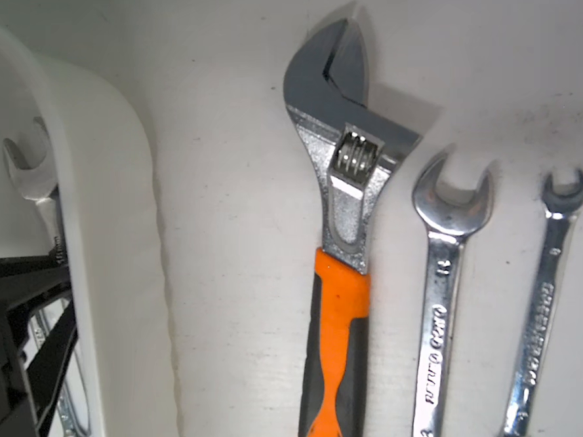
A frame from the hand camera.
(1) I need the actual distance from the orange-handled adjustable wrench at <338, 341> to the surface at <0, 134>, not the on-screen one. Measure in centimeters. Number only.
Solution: 18.2
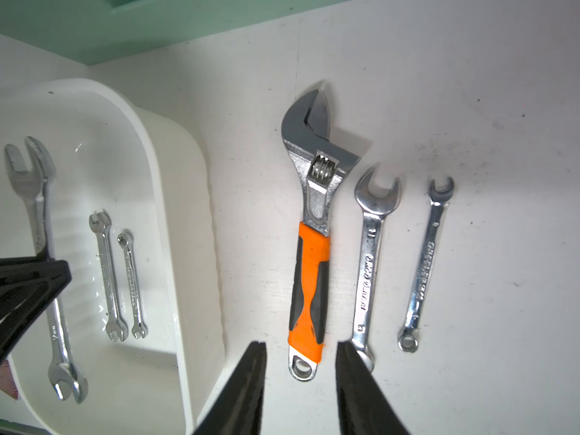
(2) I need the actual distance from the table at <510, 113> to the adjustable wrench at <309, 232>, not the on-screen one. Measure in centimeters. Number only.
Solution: 13.6
